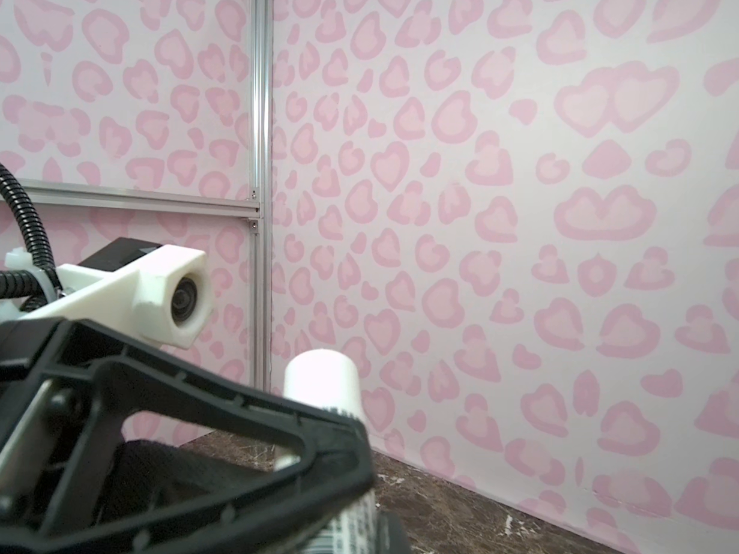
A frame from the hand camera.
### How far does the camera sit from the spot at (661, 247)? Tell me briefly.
About 513 millimetres from the camera.

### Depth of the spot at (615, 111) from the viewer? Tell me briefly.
About 536 millimetres.

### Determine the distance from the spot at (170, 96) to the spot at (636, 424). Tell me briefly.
About 831 millimetres, straight-line.

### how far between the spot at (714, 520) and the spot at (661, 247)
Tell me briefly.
Straight line: 284 millimetres.

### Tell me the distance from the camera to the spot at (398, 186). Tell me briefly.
I'd say 694 millimetres.

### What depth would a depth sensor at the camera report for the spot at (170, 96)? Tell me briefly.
Roughly 683 millimetres.

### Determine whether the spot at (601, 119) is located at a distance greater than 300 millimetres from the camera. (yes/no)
Yes.

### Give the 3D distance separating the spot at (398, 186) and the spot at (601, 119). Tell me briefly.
approx 285 millimetres

